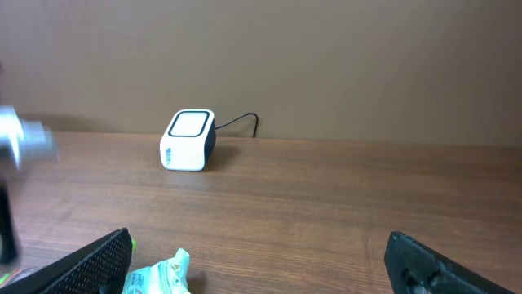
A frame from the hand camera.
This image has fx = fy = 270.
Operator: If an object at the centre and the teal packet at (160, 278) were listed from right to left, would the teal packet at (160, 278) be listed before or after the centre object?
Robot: after
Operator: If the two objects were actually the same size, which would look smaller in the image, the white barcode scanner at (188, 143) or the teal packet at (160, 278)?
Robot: the white barcode scanner
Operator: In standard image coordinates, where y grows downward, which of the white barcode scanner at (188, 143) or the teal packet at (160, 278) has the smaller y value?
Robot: the white barcode scanner
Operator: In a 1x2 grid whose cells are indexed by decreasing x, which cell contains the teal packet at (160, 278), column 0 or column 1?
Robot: column 1
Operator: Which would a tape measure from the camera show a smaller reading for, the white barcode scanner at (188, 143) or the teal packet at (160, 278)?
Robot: the teal packet
